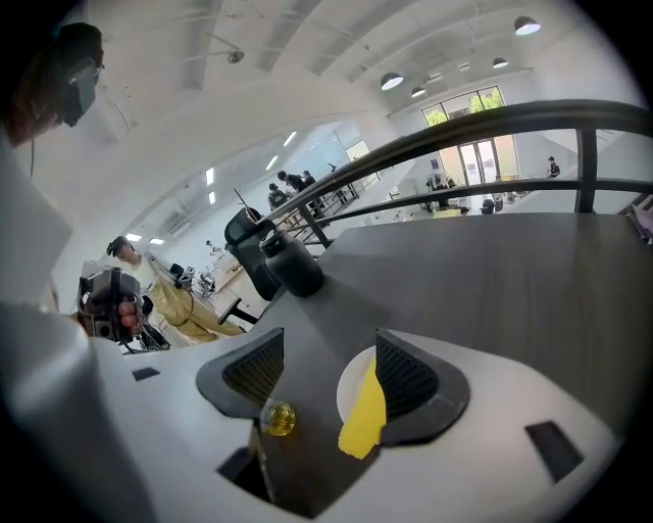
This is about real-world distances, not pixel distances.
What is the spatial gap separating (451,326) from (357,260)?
322 millimetres

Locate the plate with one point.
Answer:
(350, 390)

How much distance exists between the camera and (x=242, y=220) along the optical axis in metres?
0.886

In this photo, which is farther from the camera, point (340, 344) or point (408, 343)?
point (340, 344)

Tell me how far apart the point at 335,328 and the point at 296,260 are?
0.212 metres

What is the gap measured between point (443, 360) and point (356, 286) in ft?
1.165

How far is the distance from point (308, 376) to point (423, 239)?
1.454 ft

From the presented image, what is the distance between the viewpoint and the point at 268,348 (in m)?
0.072

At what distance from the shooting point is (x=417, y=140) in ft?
1.133

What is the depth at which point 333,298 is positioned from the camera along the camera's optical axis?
41.1cm

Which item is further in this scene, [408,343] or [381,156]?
[381,156]

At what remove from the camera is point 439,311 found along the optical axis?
23.4 cm

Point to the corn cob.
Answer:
(363, 414)

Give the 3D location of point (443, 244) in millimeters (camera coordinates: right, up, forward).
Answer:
(292, 39, 337)

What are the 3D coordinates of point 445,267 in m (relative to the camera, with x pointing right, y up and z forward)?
(0.258, -0.016, 0.292)

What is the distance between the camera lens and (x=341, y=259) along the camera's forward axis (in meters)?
0.539

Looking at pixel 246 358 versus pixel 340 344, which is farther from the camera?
pixel 340 344

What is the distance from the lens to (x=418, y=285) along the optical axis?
0.983ft

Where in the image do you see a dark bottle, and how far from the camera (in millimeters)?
(291,266), 431 millimeters

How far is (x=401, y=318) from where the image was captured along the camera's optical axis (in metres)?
0.268

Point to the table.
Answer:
(490, 276)
